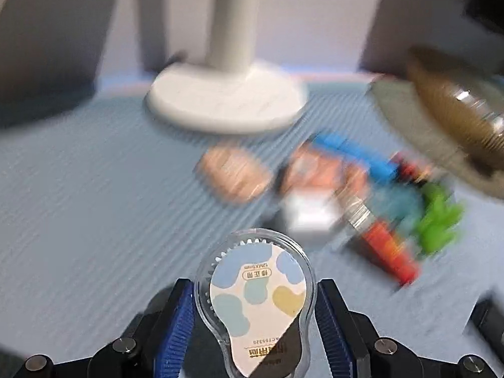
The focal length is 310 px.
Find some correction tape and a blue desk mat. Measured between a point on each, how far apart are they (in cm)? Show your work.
Correction tape: at (257, 314), depth ≈ 10.5 cm
Blue desk mat: at (30, 223), depth ≈ 16.9 cm
Offset in the image plane ≈ 15.4 cm
Depth offset = 16.9 - 10.5 = 6.4 cm
Total distance = √(offset in the image plane² + depth offset²) = √(15.4² + 6.4²) = 16.7 cm
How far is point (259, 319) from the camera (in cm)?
10.4
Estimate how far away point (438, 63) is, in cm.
37.4
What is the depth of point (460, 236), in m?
0.212
